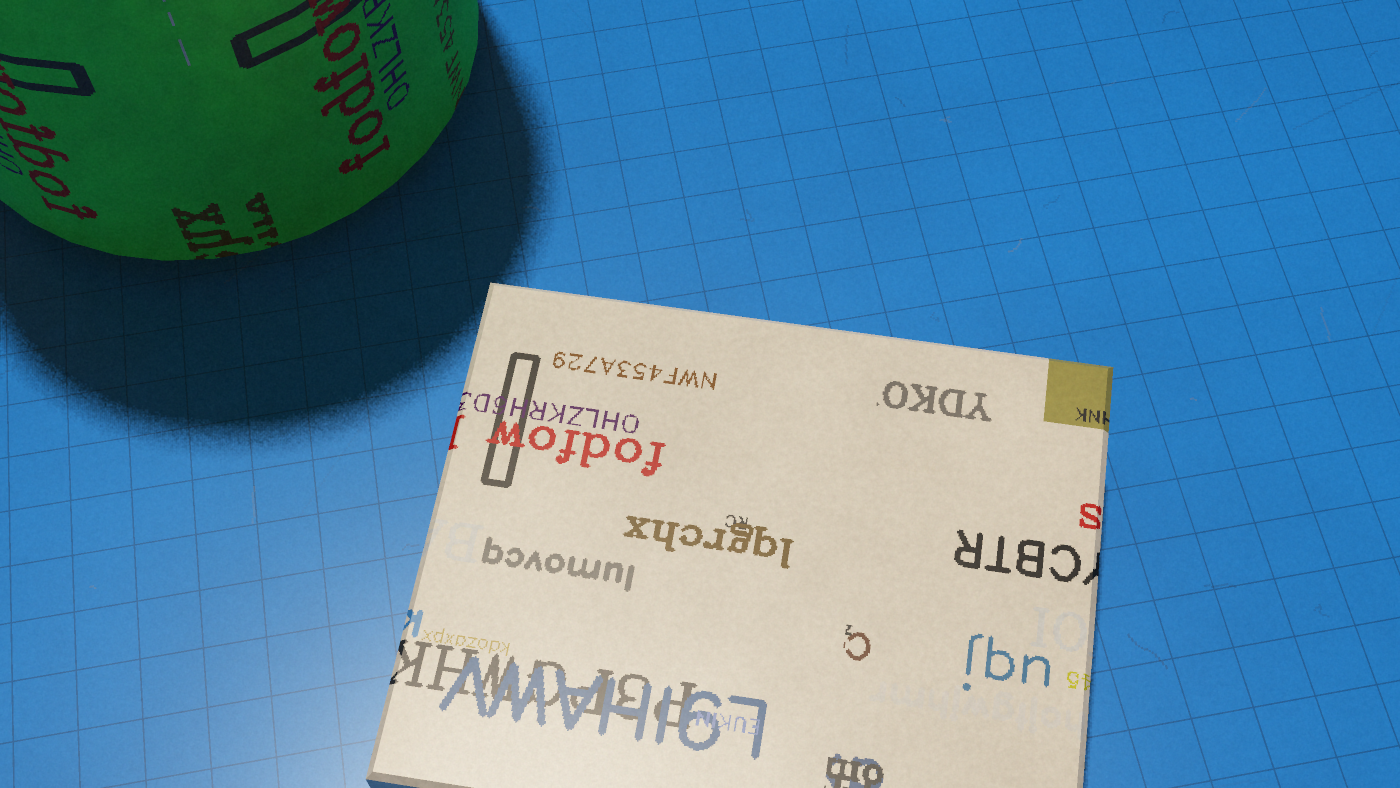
Q: Depth of the point at [525, 537] from the viewer?
A: Somewhere near 0.241 metres.
Q: between the point at [1079, 610] and the point at [200, 469] which is further from camera
A: The farther one is the point at [200, 469].
Q: Please determine how far apart the point at [403, 273] and the point at [152, 117] are.
A: Estimated: 0.049 metres.
Q: Checking: how far is the point at [152, 117] from my camera right now?
A: Estimated at 0.254 metres.
Q: please estimate depth for the point at [585, 350]
A: About 0.253 metres from the camera.
Q: How much distance separates the camera from the point at [403, 273]?
A: It's roughly 0.291 metres from the lens.
